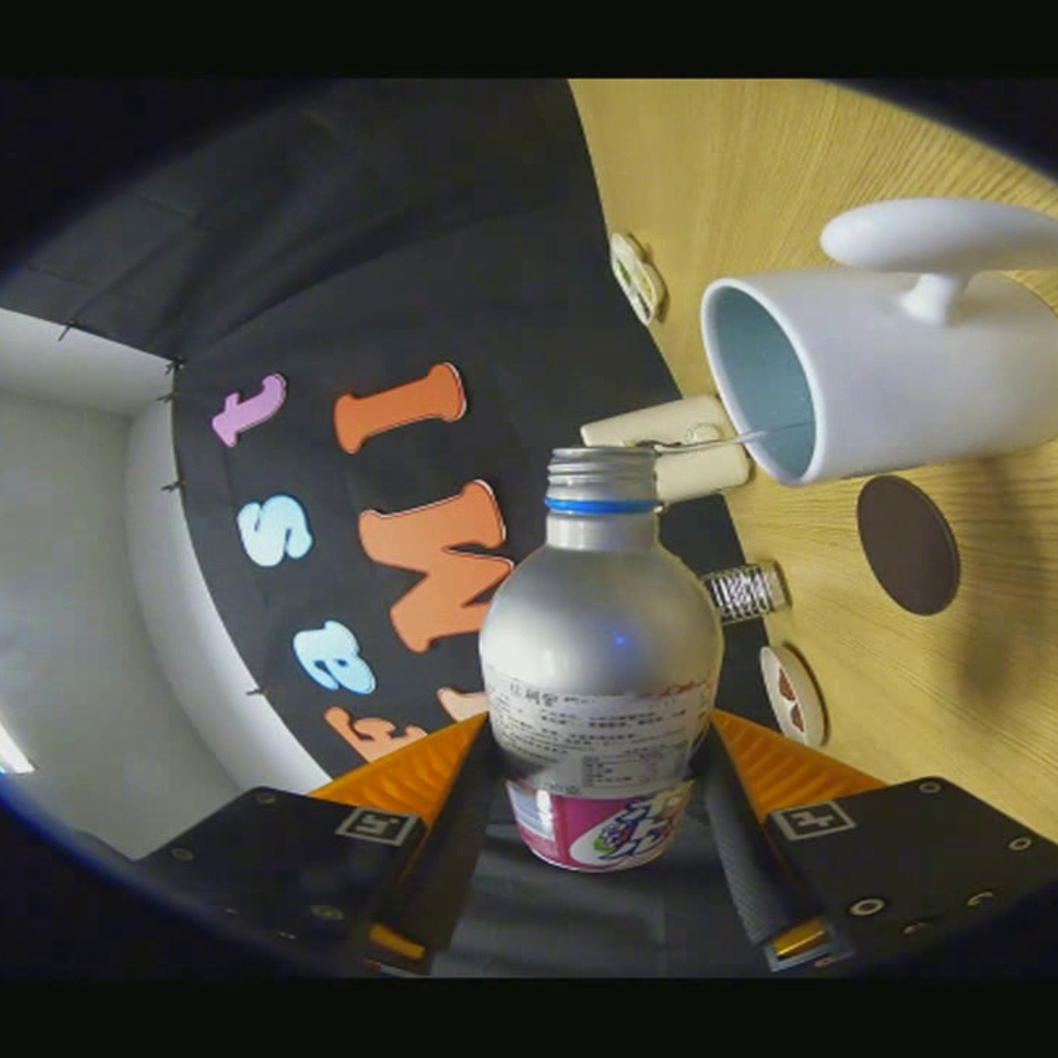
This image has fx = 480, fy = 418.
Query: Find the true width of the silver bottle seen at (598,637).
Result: 5.7cm, roughly.
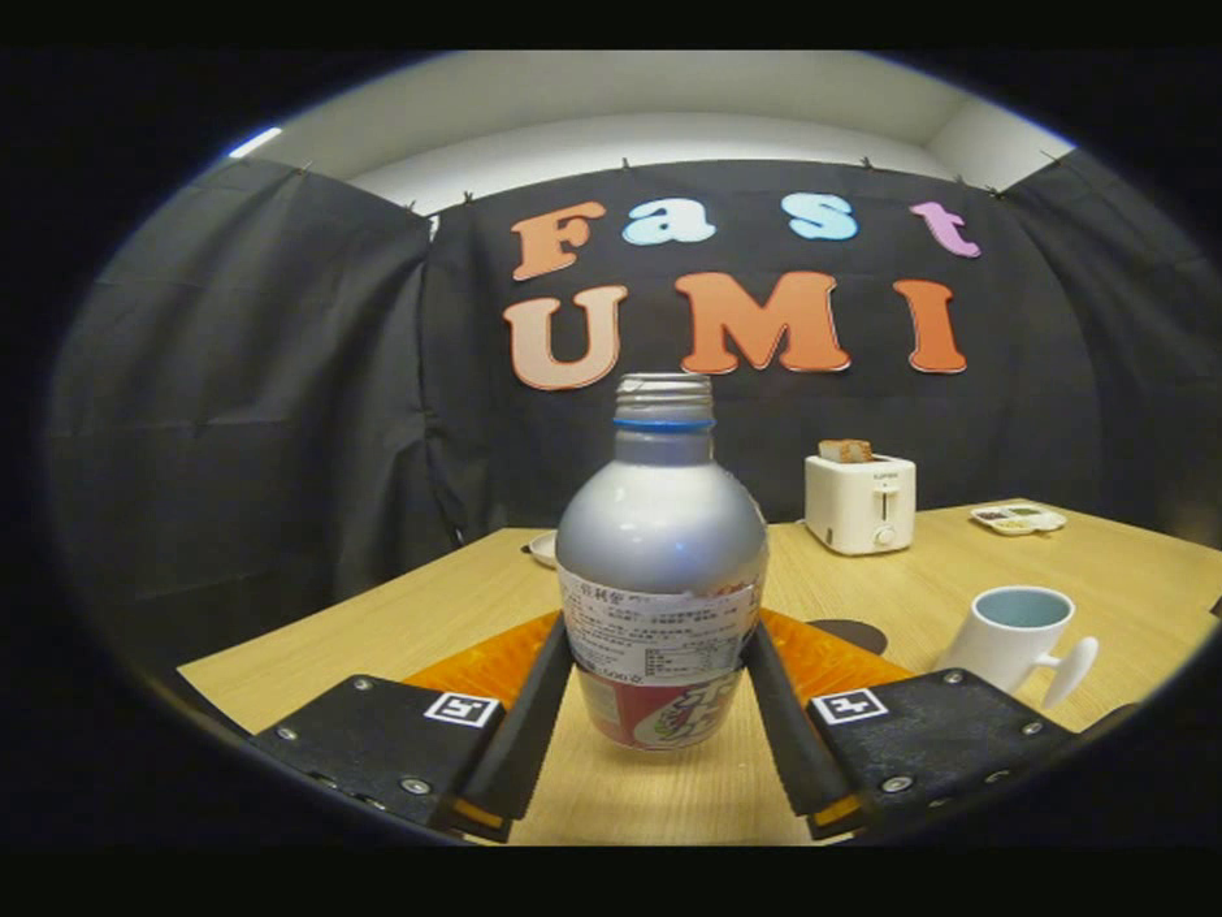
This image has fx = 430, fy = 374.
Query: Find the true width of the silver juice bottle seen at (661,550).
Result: 5.7cm, roughly.
